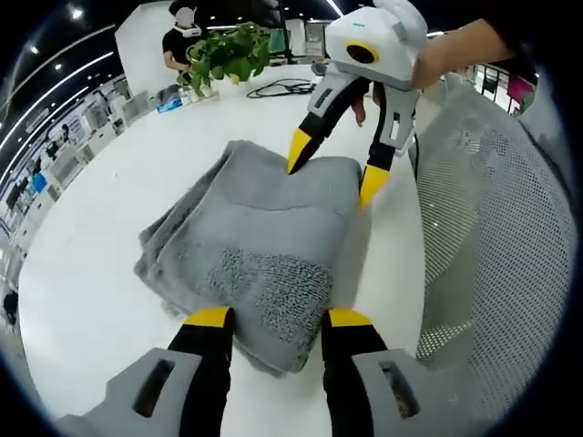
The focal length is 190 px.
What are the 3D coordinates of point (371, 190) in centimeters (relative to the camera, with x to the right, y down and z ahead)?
(7.8, -2.8, 16.2)

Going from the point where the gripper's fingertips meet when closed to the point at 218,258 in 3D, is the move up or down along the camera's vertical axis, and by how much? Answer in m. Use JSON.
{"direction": "up", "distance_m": 0.024}

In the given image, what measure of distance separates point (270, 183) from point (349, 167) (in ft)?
0.26

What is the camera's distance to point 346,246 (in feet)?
0.57

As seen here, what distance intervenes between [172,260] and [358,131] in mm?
360

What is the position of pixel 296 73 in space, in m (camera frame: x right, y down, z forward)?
(0.064, -0.846, 0.864)

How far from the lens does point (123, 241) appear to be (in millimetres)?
199

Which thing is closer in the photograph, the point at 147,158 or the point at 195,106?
the point at 147,158

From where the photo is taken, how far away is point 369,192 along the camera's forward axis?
16.3 cm

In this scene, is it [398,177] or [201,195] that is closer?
[201,195]

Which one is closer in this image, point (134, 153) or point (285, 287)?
point (285, 287)

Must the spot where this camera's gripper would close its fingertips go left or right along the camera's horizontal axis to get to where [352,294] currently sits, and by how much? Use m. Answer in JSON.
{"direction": "right", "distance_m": 0.057}

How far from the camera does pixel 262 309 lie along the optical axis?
10.5cm

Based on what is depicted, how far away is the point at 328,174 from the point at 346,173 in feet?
0.06

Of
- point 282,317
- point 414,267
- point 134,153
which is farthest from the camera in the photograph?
point 134,153

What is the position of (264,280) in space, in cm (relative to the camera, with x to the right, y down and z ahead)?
(-1.3, 3.7, 11.6)

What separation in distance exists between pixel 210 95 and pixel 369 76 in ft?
2.51

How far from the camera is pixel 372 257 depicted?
0.537ft

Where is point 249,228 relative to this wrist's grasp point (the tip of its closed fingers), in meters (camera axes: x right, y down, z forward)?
(-0.026, -0.045, 0.025)

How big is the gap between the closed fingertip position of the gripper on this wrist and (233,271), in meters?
0.04

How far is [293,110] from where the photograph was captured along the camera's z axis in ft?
1.34

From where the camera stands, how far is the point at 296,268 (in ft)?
0.38

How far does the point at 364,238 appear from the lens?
0.582 feet

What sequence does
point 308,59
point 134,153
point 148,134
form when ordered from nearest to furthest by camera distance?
point 134,153
point 148,134
point 308,59

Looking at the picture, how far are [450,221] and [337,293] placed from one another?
16.3cm

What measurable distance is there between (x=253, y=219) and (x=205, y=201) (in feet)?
0.18

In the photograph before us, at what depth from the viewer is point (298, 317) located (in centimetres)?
9.9
